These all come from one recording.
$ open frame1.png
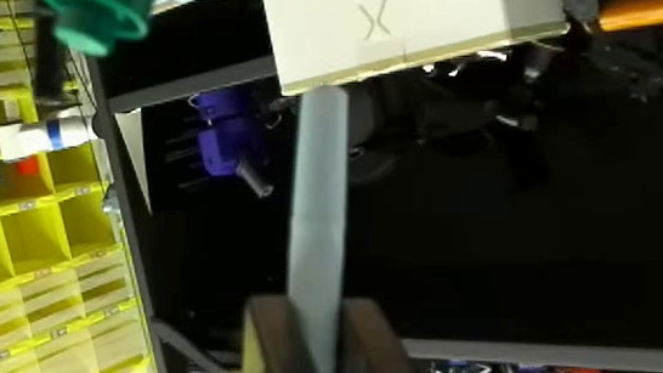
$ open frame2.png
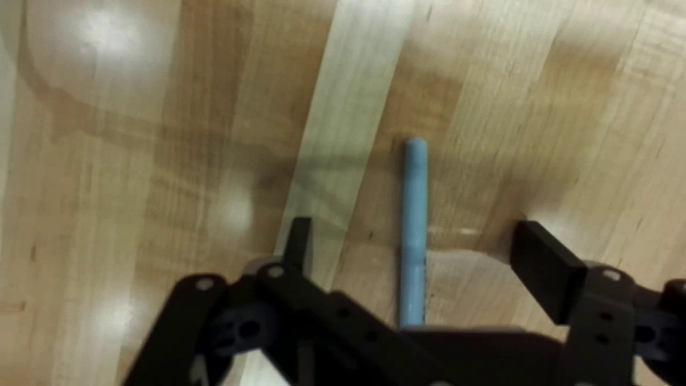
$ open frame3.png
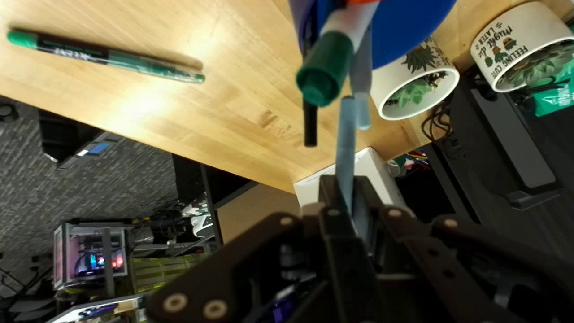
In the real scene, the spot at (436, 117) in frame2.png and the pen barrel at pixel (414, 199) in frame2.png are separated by 0.1 ft, point to point.
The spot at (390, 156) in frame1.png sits 4.0 ft from the camera.
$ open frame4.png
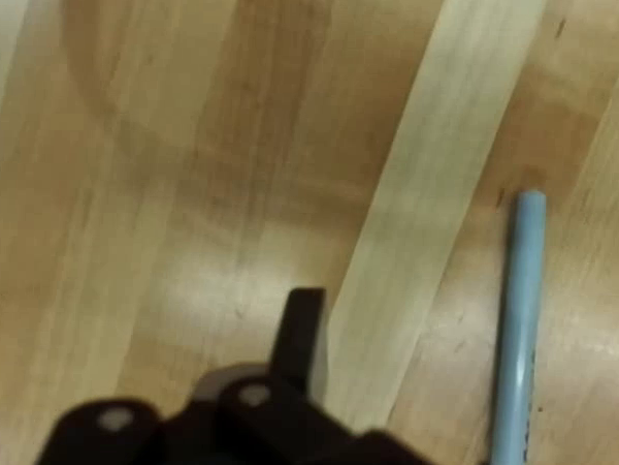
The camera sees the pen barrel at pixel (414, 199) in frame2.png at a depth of 0.5 ft.
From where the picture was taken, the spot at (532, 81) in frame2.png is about 0.5 ft away.
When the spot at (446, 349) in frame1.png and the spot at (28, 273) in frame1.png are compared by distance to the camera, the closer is the spot at (446, 349) in frame1.png.
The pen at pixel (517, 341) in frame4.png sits 0.7 ft from the camera.
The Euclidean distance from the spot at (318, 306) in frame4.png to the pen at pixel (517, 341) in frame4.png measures 0.3 ft.
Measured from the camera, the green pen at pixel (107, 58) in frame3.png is 0.8 ft away.
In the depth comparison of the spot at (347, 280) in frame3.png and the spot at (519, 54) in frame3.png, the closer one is the spot at (347, 280) in frame3.png.
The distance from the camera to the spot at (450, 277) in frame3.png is 0.3 ft.
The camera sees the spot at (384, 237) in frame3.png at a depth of 0.4 ft.
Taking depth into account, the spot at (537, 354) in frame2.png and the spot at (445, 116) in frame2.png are 0.3 ft apart.
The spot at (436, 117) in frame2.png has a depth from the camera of 0.5 ft.
